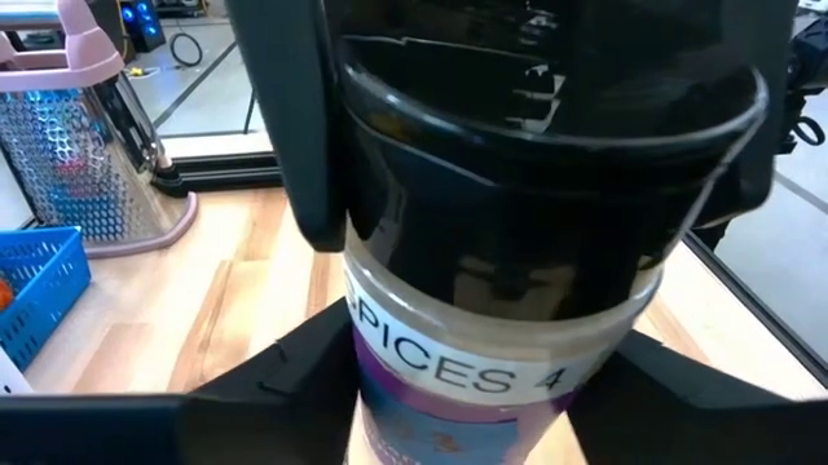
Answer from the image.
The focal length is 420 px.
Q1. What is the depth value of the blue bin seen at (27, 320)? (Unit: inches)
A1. 13.4

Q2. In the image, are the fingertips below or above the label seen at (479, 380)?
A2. above

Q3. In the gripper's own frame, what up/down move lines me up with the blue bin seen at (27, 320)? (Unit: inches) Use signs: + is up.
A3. -5.0

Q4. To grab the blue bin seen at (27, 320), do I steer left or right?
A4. left

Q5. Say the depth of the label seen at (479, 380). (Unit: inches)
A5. 2.5

